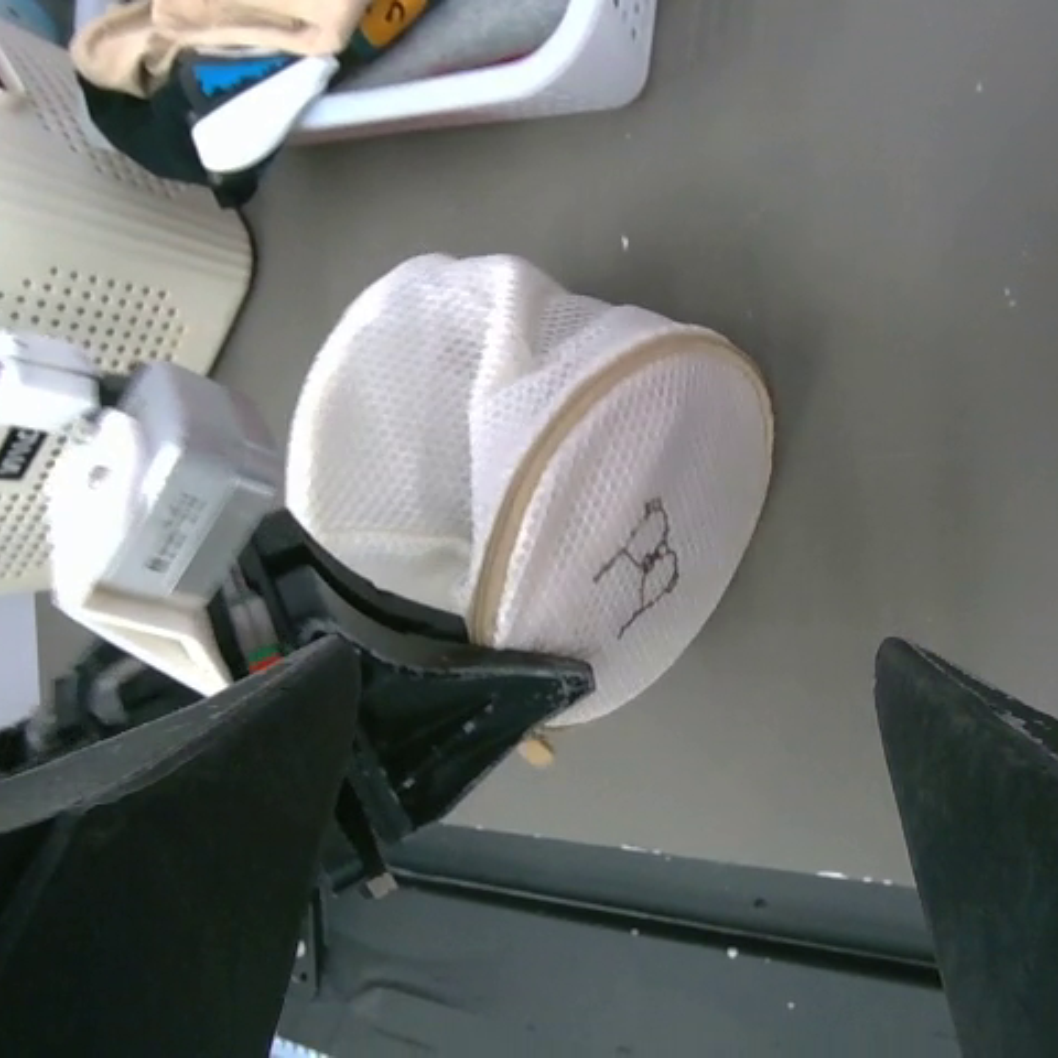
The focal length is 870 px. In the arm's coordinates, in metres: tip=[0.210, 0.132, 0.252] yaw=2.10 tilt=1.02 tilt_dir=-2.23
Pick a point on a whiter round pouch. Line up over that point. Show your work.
Whiter round pouch: pixel (532, 457)
Where the gripper would land: (923, 606)
Gap right in the picture ≈ -0.087 m
Gap up in the picture ≈ 0.049 m
Picture right, in the arm's axes = (cos(yaw), sin(yaw)) = (cos(2.10), sin(2.10)) = (-0.505, 0.863)
Picture up, in the arm's axes = (-sin(yaw), cos(yaw)) = (-0.863, -0.505)
Move = gap right * picture right + gap up * picture up = -0.087 * (-0.505, 0.863) + 0.049 * (-0.863, -0.505) = (0.002, -0.100) m
Goal = tip + move = (0.210, 0.132) + (0.002, -0.100) = (0.212, 0.032) m
Length of the move = sqrt(0.002^2 + (-0.100)^2) = 0.100 m
Lined up before moving (within 0.02 m)? 0.100 >= 0.02, so no
